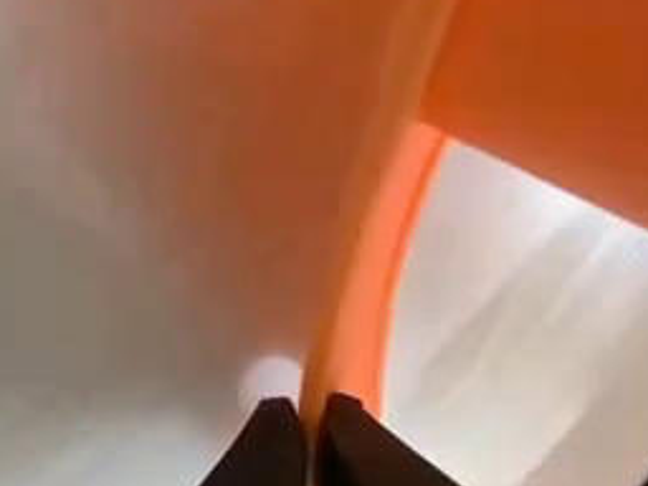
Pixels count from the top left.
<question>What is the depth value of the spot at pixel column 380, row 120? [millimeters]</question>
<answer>It's 121 mm away.</answer>
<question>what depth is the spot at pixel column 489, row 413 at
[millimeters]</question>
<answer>The camera is 165 mm from the spot at pixel column 489, row 413.</answer>
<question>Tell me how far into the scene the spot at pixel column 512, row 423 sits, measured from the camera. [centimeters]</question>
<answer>It's 17 cm away.</answer>
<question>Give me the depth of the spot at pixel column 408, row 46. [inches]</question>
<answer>Looks like 5 in.</answer>
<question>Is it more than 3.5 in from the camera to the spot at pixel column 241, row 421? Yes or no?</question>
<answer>Yes.</answer>
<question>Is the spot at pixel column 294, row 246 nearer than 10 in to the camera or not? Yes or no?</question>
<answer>Yes.</answer>
